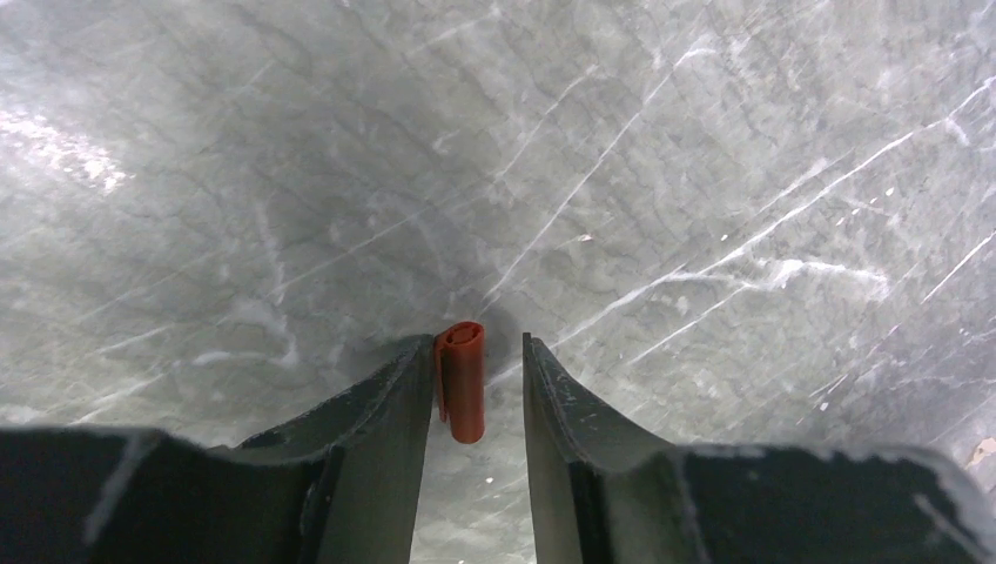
The gap from the gripper tips to the brown-ended marker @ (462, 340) is around 5 millimeters.
